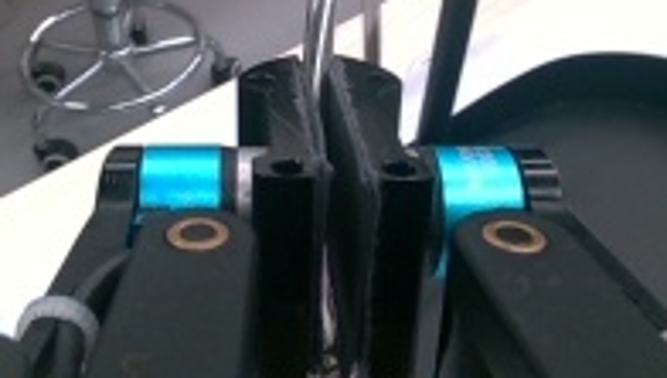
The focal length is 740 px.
depth of the surface at 25,297
Give it in inches.
About 11.7 inches from the camera.
camera to the surface at 648,148 distance pls
Give it in inches.
14.4 inches, roughly.
From the camera's viewpoint, is the surface at 522,39 closer in than the surface at 100,83? Answer yes or no.
Yes
I want to know how far the surface at 617,219 is from the camera. Give it in inches.
I'd say 13.2 inches.
Depth of the surface at 25,110 from the viewer (inches)?
It's about 50.8 inches away.
How far is the surface at 648,148 away from the surface at 25,110 (inches)?
About 46.1 inches apart.
If I'm looking through this camera, how far away is the surface at 131,76 (inches)?
The depth is 50.5 inches.
